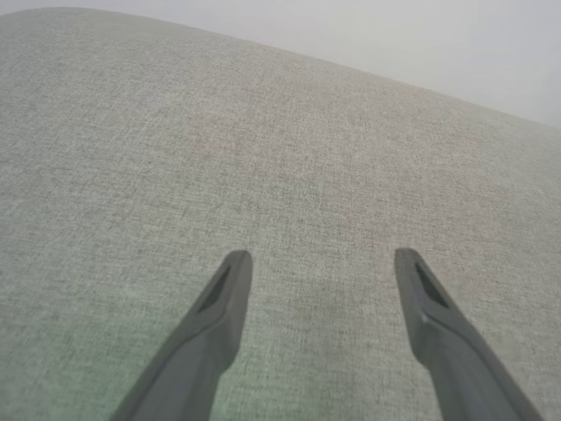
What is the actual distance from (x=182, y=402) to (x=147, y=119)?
19.1 centimetres

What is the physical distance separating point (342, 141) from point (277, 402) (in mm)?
163

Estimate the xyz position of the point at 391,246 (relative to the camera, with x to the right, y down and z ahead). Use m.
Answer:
(0.055, 0.018, 0.174)

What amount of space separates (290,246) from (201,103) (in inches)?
5.06

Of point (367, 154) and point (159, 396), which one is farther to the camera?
point (367, 154)

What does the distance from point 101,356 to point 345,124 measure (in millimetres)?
198

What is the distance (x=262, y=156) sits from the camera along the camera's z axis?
21.1 centimetres

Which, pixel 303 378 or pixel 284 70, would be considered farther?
pixel 284 70

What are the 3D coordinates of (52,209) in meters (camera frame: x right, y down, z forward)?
(-0.099, 0.000, 0.169)

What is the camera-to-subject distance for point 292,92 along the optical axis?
0.907ft

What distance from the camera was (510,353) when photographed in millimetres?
141

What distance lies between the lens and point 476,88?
539 millimetres

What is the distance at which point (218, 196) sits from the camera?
18.4 centimetres

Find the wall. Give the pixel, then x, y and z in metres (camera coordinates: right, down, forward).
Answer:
(373,4), at (0.128, -0.282, 0.487)

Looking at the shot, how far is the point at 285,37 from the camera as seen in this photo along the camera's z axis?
0.534 metres

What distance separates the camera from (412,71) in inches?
21.17

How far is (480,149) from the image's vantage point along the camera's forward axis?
10.10 inches

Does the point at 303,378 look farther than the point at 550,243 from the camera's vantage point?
No
